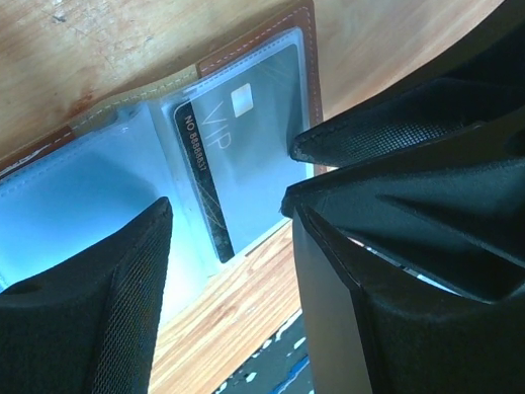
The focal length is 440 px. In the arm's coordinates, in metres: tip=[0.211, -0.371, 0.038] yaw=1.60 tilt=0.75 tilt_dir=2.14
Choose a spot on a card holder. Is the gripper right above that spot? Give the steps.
Card holder: at (35, 209)
Spot straight below the gripper: (204, 186)
Gap right in the picture: about -0.058 m
Gap up in the picture: about 0.016 m (measured in the arm's xy plane; from this camera angle, the point appears below the landing spot)
Picture right, in the arm's axes = (cos(yaw), sin(yaw)) = (cos(1.60), sin(1.60)) = (-0.029, 1.000)
Picture up, in the arm's axes = (-sin(yaw), cos(yaw)) = (-1.000, -0.029)
Move = gap right * picture right + gap up * picture up = -0.058 * (-0.029, 1.000) + 0.016 * (-1.000, -0.029) = (-0.014, -0.058) m
Target = tip + move = (0.211, -0.371) + (-0.014, -0.058) = (0.197, -0.429) m
Distance to move = sqrt((-0.014)^2 + (-0.058)^2) = 0.060 m
Lined up (within 0.02 m)? 0.060 >= 0.02, so no
